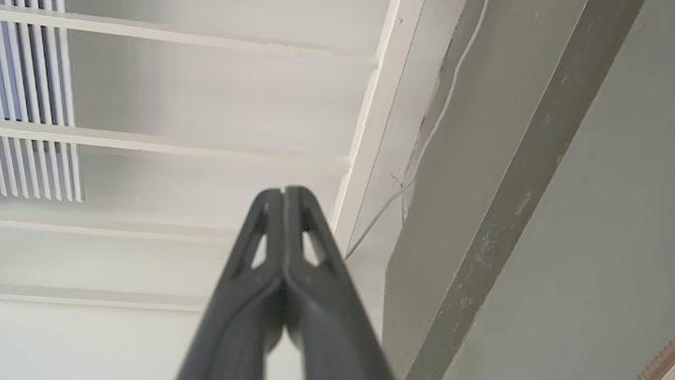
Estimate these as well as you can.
Query: Tell me how far into the scene the point at (367, 216) sits, measured from the camera. In cm, please.
Result: 116.2 cm
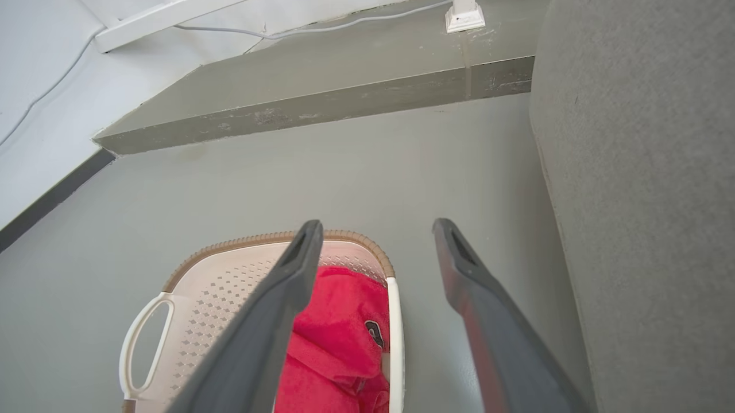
Query: Tell me how far into the scene the point at (622, 133) sits, measured from the camera. In cm, please.
Result: 16.4 cm
